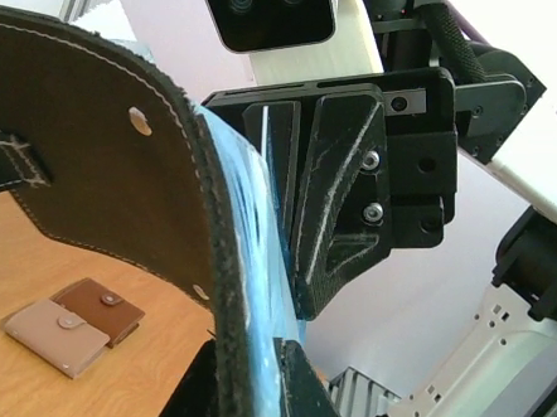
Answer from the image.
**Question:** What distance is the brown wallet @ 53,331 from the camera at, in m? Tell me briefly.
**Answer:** The brown wallet @ 53,331 sits 0.599 m from the camera.

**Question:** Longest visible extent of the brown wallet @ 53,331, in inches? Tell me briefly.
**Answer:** A ruler laid along the brown wallet @ 53,331 would read about 4.3 in.

